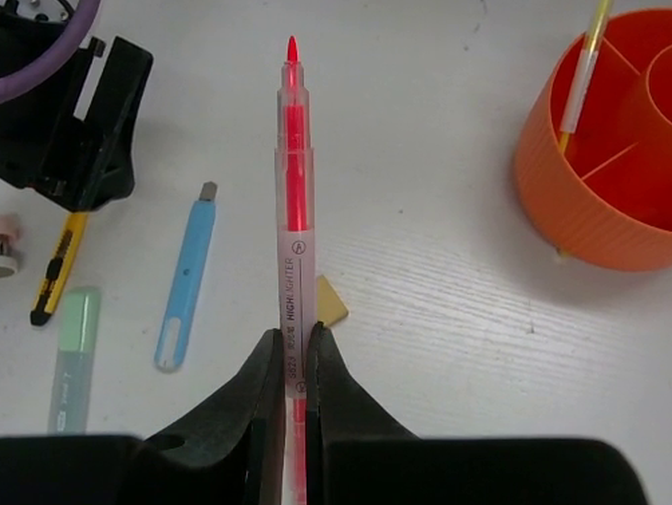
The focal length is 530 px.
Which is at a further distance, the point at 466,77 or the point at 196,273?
the point at 466,77

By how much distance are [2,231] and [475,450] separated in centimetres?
42.5

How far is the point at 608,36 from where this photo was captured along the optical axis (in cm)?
33.0

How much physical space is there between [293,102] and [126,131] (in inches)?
8.82

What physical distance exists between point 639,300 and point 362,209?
0.664 feet

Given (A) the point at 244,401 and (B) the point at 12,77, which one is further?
(B) the point at 12,77

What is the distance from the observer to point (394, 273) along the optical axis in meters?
0.377

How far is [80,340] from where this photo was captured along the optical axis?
1.160 ft

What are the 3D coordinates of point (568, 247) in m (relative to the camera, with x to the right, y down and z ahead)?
(0.152, -0.003, 0.351)

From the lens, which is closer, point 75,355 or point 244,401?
point 244,401

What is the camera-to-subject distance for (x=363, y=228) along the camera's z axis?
38.9 centimetres

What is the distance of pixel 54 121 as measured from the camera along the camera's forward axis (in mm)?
267

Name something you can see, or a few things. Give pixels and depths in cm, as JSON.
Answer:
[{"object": "red pen", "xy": [292, 202], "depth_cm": 13.4}, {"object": "orange cup", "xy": [599, 214], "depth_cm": 29.9}]

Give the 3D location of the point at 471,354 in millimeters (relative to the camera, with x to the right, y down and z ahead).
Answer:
(92, 69, 358)

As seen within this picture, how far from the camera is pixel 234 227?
39.2 cm

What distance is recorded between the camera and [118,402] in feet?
1.157

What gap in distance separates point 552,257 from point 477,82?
6.00 inches

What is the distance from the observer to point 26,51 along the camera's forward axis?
0.246 meters
